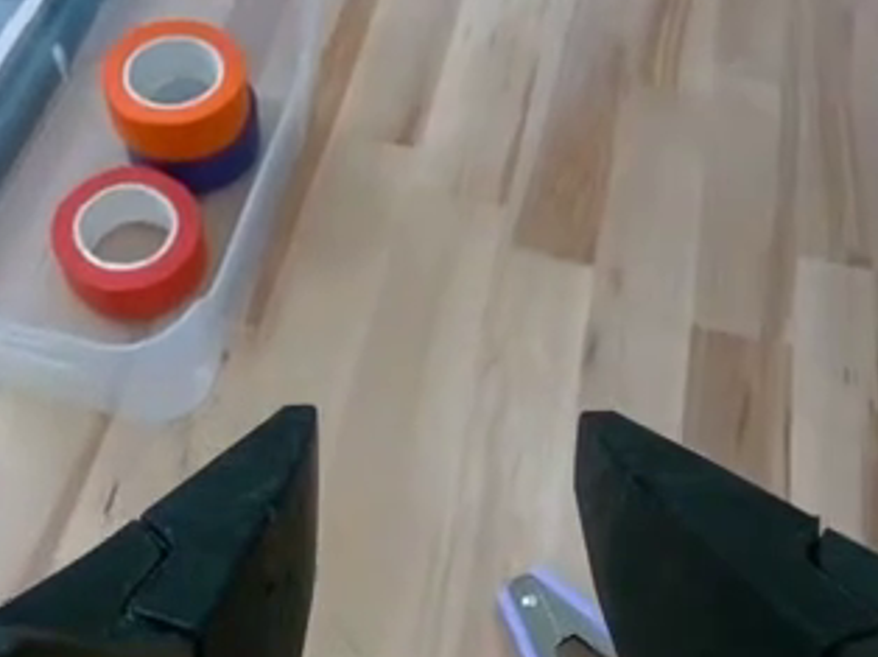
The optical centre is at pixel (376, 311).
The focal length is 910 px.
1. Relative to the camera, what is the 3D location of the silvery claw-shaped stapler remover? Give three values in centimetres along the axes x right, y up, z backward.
6.3, -10.9, -32.0
